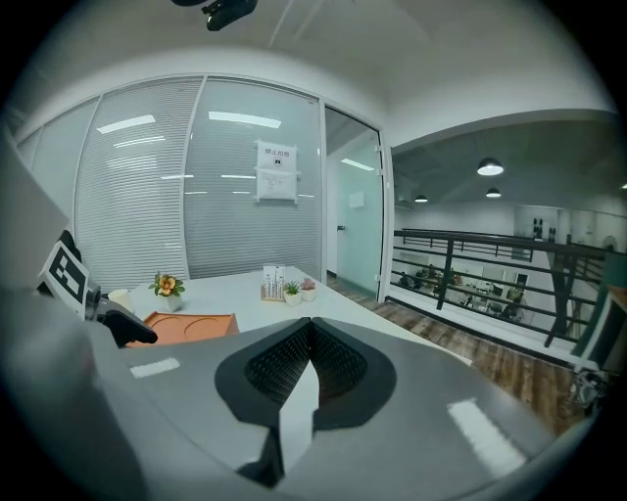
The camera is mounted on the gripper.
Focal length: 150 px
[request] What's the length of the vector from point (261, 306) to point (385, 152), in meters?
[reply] 2.11
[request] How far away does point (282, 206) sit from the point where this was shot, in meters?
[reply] 1.11
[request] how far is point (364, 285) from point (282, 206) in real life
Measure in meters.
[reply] 1.58
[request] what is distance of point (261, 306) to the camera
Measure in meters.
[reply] 0.49
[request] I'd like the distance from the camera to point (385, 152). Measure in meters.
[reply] 1.58
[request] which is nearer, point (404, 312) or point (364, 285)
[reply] point (404, 312)
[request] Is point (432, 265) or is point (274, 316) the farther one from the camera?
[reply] point (432, 265)
